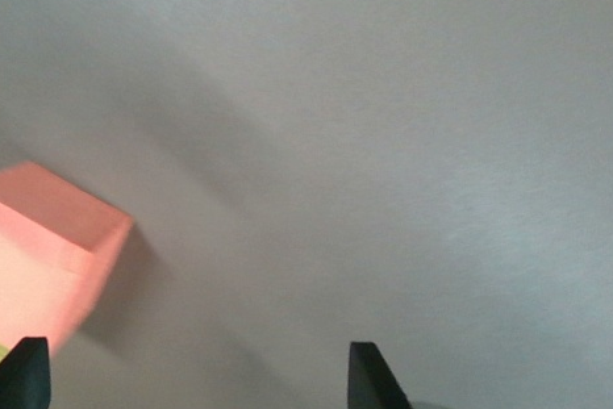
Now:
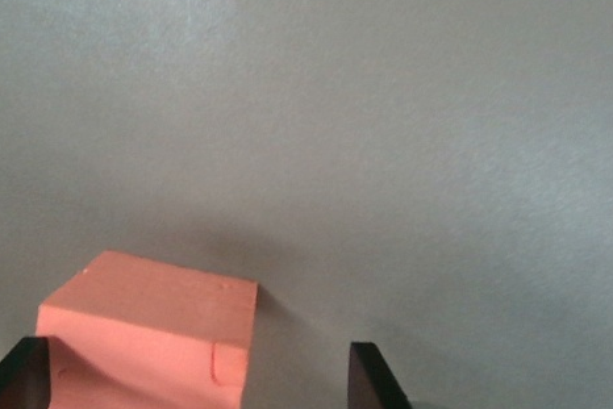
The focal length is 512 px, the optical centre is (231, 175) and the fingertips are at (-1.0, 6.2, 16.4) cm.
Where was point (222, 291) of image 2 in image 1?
[99, 214]
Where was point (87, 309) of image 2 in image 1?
out of view
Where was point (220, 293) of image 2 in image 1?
[96, 215]
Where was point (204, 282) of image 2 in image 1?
[90, 204]
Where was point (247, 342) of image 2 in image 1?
[97, 250]
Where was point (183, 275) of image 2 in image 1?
[79, 196]
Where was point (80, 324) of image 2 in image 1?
out of view
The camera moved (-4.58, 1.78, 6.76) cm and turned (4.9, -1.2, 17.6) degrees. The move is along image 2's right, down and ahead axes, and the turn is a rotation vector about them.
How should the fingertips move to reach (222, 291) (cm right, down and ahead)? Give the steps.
In image 1: (99, 214)
Lens distortion: small
Without the rotation = (99, 214) rotated by (-4.9, 1.2, -17.6) degrees = (133, 294)
Disparity in x = 133 - 222 = -89 px
Pixels from centre = 133 - 231 = -98 px
Depth = (focal length * move right - pixels from centre * move ahead) / disparity = (512 * (-4.58) - (-98) * 6.76) / (-89) = (-2344.96 - (-662.48)) / (-89) = -1682.48 / (-89) = 18.9 cm
Right of the camera = (x - centre x) * depth / focal length = (222 - 231) * 18.9 / 512 = -0.3 cm
Down from the camera = (y - centre y) * depth / focal length = (291 - 175) * 18.9 / 512 = 4.3 cm
From the fingertips = (right, down, depth) - fingertips = (-0.3, 4.3, 18.9) - (-1.0, 6.2, 16.4) = (0.7, -1.9, 2.5) cm
Would closing now pinch that exact spot? no
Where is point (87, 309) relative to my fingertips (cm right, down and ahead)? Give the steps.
In image 1: out of view, so can't triangulate
Depth: about 14.8 cm
Right of the camera = (x - centre x) * depth / focal length = (87 - 231) * 14.8 / 512 = -4.2 cm
Down from the camera = (y - centre y) * depth / focal length = (309 - 175) * 14.8 / 512 = 3.9 cm
From the fingertips = (right, down, depth) - fingertips = (-4.2, 3.9, 14.8) - (-1.0, 6.2, 16.4) = (-3.2, -2.3, -1.6) cm
Would closing now pinch that exact spot? no
